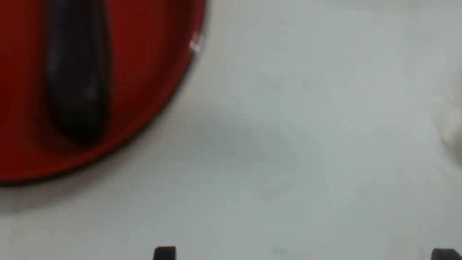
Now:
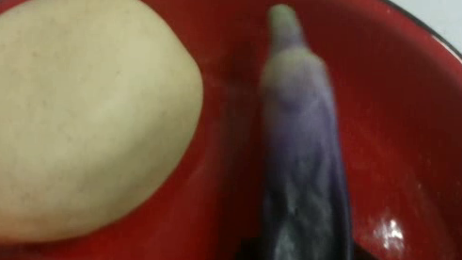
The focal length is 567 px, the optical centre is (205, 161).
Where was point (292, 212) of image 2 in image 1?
out of view
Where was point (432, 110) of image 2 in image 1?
out of view
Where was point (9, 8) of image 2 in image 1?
out of view
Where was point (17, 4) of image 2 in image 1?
out of view
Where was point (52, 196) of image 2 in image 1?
out of view
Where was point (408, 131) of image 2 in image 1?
out of view
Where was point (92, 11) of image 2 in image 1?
out of view
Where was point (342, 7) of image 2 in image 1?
out of view
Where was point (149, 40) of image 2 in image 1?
out of view
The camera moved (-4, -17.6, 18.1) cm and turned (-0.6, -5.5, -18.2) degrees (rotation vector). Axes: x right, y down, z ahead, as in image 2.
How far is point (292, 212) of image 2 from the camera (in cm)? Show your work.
Match in image 1: out of view, so can't triangulate
Depth ≈ 15.5 cm
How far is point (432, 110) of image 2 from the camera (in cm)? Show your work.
Match in image 1: out of view, so can't triangulate
Depth ≈ 19.7 cm
